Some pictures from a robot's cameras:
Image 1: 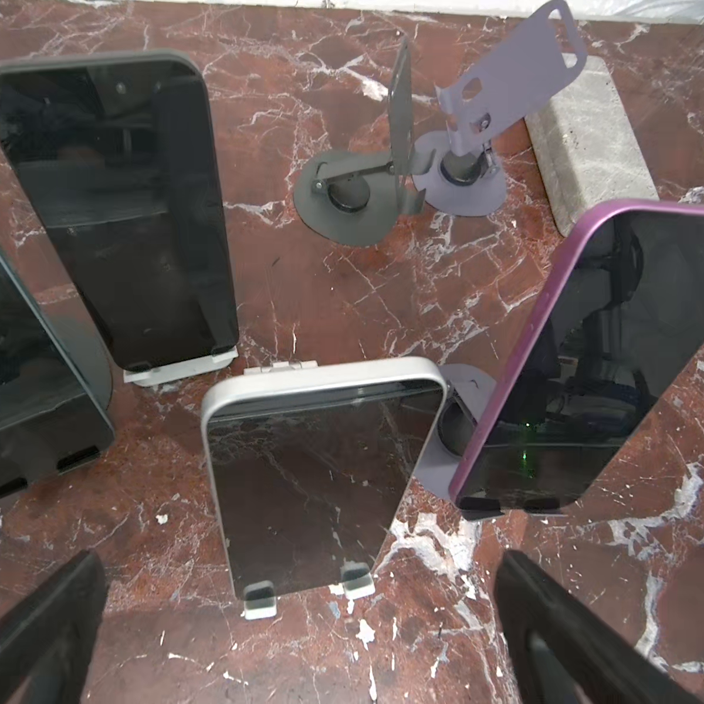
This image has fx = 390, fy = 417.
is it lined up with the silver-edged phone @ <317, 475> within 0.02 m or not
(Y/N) Y.
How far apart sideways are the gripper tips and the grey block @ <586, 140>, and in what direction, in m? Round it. 0.23 right
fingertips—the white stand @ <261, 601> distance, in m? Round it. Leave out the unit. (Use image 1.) 0.12
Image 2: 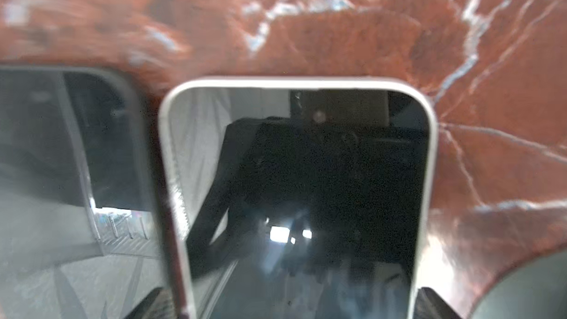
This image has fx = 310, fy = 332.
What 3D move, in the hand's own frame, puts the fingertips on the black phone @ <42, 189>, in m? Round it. 0.08 left, 0.03 up and 0.02 forward
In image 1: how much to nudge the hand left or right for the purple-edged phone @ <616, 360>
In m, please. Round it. 0.12 right
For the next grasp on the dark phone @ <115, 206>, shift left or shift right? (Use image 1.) left
